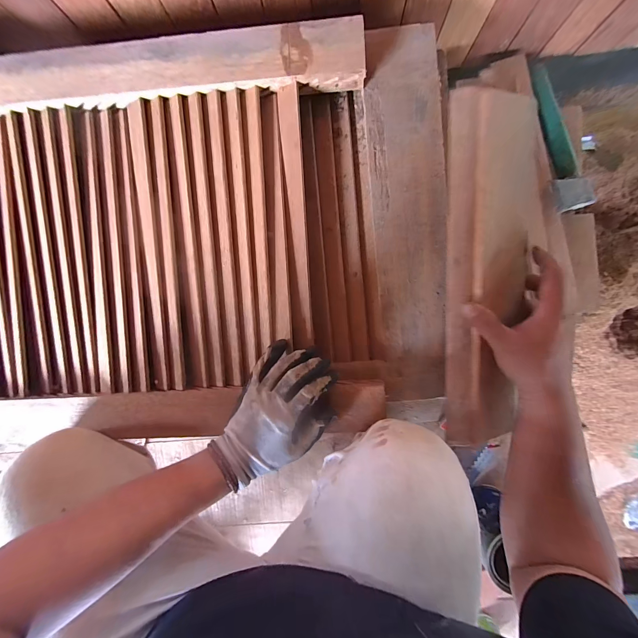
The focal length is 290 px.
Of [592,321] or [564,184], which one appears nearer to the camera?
[564,184]

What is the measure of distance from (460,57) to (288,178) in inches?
16.30

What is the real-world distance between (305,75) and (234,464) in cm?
47.3

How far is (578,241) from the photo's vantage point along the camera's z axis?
0.533 metres

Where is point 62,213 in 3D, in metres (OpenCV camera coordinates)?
(-0.354, -0.146, 0.398)

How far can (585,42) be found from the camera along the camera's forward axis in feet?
1.610

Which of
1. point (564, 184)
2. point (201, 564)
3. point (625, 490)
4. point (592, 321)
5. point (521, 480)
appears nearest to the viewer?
point (521, 480)

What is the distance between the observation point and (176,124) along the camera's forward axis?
379 millimetres

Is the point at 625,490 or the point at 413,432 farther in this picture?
the point at 625,490

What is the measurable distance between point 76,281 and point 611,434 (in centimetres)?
206.7

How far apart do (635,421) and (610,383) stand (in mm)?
280

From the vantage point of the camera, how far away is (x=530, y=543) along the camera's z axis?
31.5cm

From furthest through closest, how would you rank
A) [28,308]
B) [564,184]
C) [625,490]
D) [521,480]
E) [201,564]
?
[625,490] → [564,184] → [28,308] → [201,564] → [521,480]

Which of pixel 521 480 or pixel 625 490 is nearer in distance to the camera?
pixel 521 480

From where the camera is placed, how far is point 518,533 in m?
0.326

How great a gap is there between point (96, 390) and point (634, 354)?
182.1 cm

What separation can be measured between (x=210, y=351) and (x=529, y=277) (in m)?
0.414

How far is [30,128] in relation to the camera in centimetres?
39.0

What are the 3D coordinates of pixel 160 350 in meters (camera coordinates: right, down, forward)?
(-0.221, 0.044, 0.401)

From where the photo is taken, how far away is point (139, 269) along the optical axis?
39.6 cm

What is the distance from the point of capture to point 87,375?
416 mm

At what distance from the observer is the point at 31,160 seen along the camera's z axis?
1.298ft

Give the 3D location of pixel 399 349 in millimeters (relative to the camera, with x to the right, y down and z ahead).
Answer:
(113, 43, 400)
